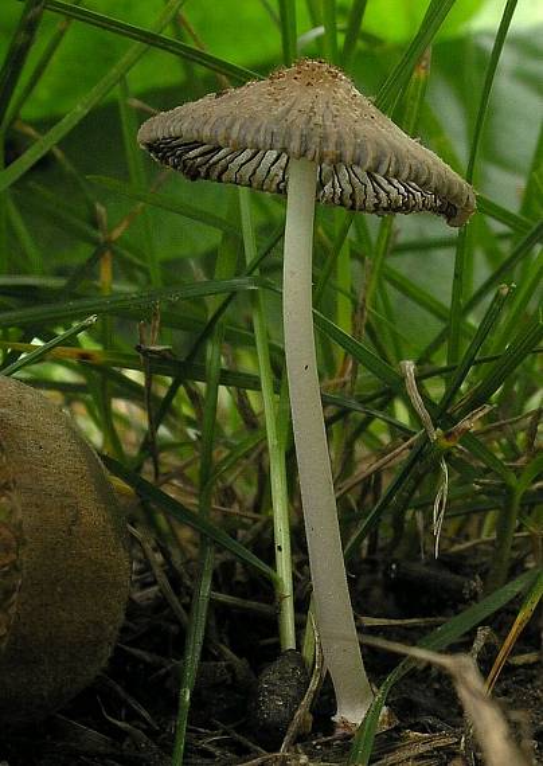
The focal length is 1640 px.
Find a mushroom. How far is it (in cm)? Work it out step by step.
Location: (311, 167)
Edge pixels: (295, 65), (348, 720)
Apparent size = sqrt((348 - 295)^2 + (720 - 65)^2) = 657 px
Real size ≈ 7.7 cm
Distance = focal length * real size / apparent size = 1640 * 7.7 / 657 = 19.2 cm
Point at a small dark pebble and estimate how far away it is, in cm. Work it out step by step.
Location: (277, 698)
Edge pixels: (261, 743), (295, 651)
Apparent size = sqrt((295 - 261)^2 + (743 - 651)^2) = 98 px
Real size ≈ 1.2 cm
Distance = focal length * real size / apparent size = 1640 * 1.2 / 98 = 20.1 cm
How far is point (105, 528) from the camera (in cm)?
19.2
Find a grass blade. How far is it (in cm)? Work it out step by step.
Location: (186, 516)
Edge pixels: (101, 456), (276, 577)
Apparent size = sqrt((276 - 101)^2 + (577 - 456)^2) = 213 px
Real size ≈ 2.7 cm
Distance = focal length * real size / apparent size = 1640 * 2.7 / 213 = 20.8 cm
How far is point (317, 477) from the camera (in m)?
0.194
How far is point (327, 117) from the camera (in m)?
0.176
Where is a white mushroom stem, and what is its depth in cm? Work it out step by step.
Location: (316, 457)
Edge pixels: (292, 159), (344, 719)
Apparent size = sqrt((344 - 292)^2 + (719 - 159)^2) = 562 px
Real size ≈ 6.7 cm
Distance = focal length * real size / apparent size = 1640 * 6.7 / 562 = 19.6 cm
